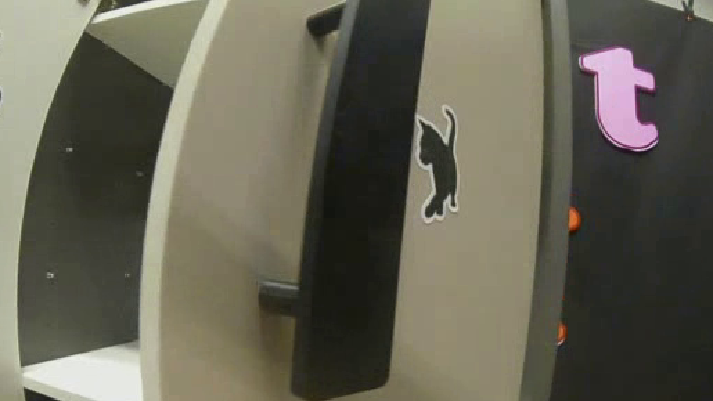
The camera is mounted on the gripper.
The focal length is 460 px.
Please tell me the depth of the surface at (578, 360) as seen from the camera. Answer in centimetres.
Answer:
Approximately 69.9 centimetres.
What's the 3D distance the surface at (56, 234) to the surface at (578, 360)? Answer in centimetres.
Answer:
Around 87.4 centimetres, point to point.
Which one is closer up, the surface at (575, 329) or the surface at (489, 228)?
Answer:
The surface at (489, 228) is closer.
From where this photo was taken, how far away is the surface at (56, 234)? Answer in centimetres.
Answer:
About 44.1 centimetres.
Is the surface at (118, 21) further away from the camera than the surface at (187, 224)? Reply YES or NO.
Answer:
YES.
The surface at (118, 21) and the surface at (575, 329): distance? Answer in centimetres.
Answer:
They're about 91.9 centimetres apart.
Along the viewing direction, how far away is the surface at (179, 248)? Answer in centimetres.
Answer:
Looks like 11.4 centimetres.
